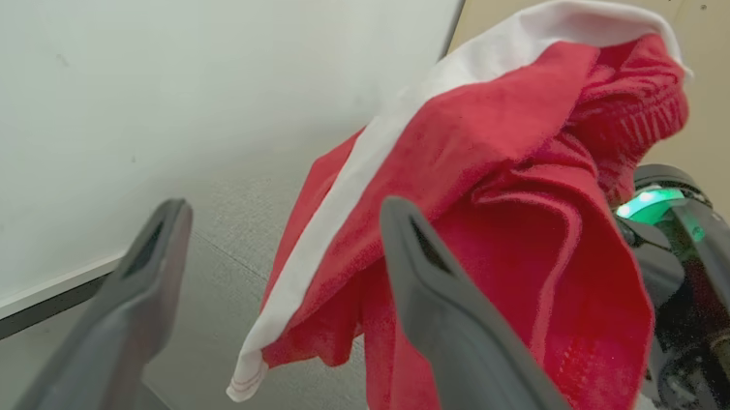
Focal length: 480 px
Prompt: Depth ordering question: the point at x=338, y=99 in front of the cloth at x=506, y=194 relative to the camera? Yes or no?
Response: No

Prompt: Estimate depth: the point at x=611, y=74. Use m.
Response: Approximately 0.167 m

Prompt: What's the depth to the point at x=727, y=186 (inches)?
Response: Approximately 52.9 in

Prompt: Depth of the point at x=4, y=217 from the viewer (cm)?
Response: Approximately 54.7 cm

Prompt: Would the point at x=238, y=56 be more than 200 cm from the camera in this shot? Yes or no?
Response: No

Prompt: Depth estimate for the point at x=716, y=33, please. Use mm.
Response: Approximately 1216 mm

